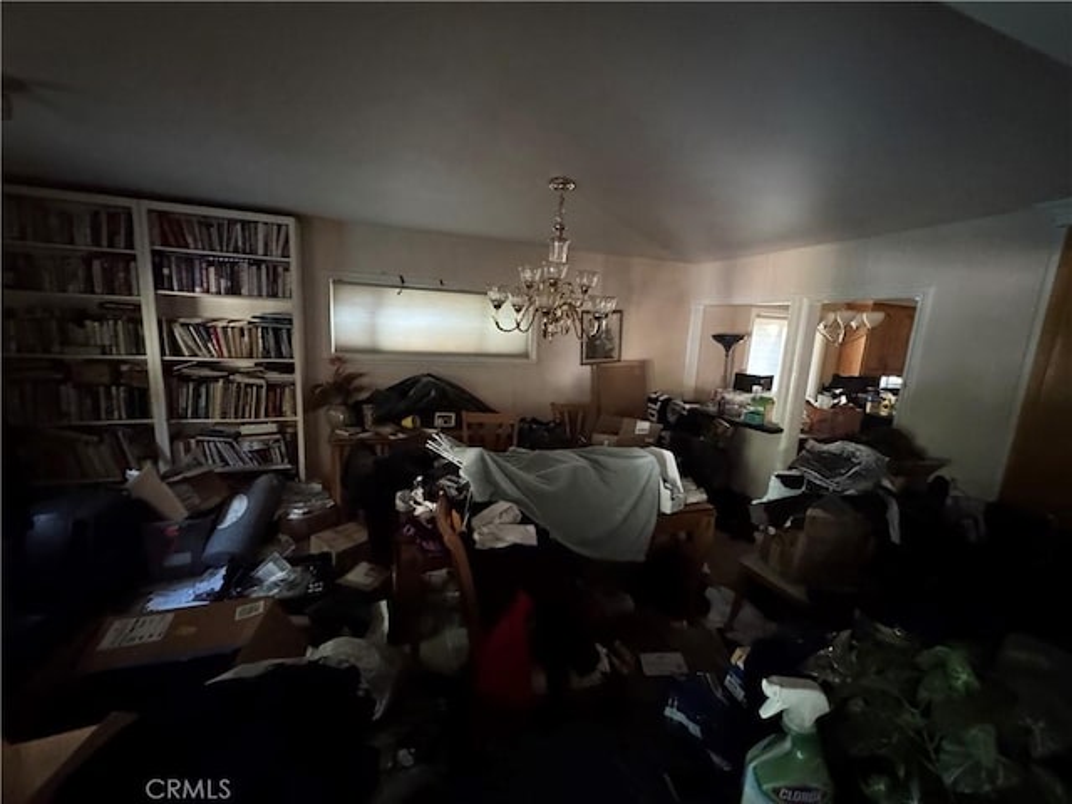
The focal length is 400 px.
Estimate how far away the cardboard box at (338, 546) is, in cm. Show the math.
Opposite edges: (307, 546), (367, 546)
True size: about 27.9 cm
Size in the image = 367 - 307 = 60 px
Distance from the camera = focal length * true size / size in the image = 400 * 27.9 / 60 = 186.0 cm
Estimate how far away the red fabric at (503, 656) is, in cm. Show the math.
Opposite edges: (520, 591), (519, 706)
True size: about 31.3 cm
Size in the image = sqrt((520 - 519)^2 + (706 - 591)^2) = 115 px
Distance from the camera = focal length * true size / size in the image = 400 * 31.3 / 115 = 108.9 cm
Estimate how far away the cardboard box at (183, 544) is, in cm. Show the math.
Opposite edges: (142, 531), (212, 531)
True size: about 28.0 cm
Size in the image = 212 - 142 = 70 px
Distance from the camera = focal length * true size / size in the image = 400 * 28.0 / 70 = 160.0 cm
